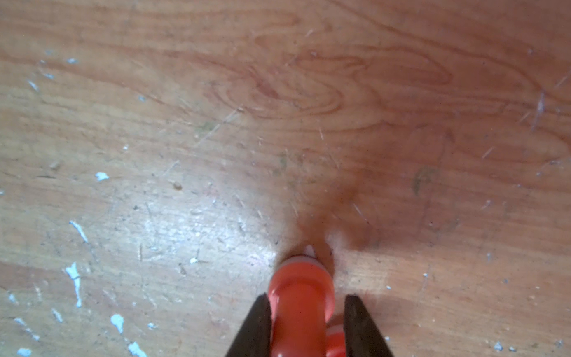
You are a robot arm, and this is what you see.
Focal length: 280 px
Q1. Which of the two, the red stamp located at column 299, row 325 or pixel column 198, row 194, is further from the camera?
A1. Pixel column 198, row 194 is farther.

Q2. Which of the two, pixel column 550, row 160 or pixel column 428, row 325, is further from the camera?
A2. Pixel column 428, row 325 is farther.

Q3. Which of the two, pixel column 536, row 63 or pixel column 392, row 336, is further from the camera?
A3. Pixel column 392, row 336 is farther.

